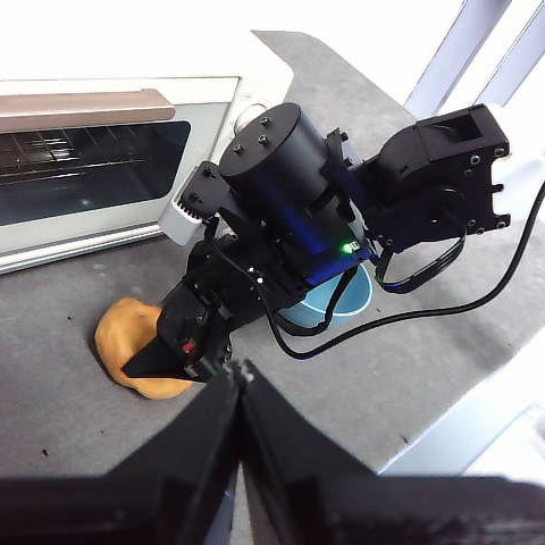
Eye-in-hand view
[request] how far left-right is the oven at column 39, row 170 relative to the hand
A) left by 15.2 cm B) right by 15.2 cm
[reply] A
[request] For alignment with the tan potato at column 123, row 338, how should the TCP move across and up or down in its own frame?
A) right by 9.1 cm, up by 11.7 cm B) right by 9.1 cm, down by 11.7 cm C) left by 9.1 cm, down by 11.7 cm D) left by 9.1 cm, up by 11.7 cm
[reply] C
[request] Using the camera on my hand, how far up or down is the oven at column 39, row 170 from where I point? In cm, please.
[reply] Up by 0.6 cm
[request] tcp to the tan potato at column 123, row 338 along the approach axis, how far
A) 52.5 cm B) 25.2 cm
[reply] B
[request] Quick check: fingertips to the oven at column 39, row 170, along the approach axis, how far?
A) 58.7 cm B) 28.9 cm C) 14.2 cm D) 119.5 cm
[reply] B
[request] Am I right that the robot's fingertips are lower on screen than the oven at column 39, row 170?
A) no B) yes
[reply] B
